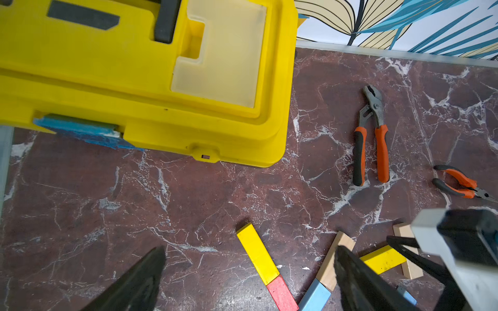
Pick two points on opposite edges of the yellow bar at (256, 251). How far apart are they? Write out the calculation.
True size ≈ 9.4 cm
Edge pixels: (243, 227), (272, 280)
Apparent size = sqrt((272 - 243)^2 + (280 - 227)^2) = 60 px
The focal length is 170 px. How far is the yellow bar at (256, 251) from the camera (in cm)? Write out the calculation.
Depth = focal length * true size / apparent size = 170 * 9.4 / 60 = 26.6 cm
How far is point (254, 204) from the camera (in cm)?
31.2
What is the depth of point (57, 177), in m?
0.271
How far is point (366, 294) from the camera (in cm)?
7.0
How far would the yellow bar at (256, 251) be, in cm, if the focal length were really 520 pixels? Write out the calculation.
Depth = focal length * true size / apparent size = 520 * 9.4 / 60 = 81.5 cm
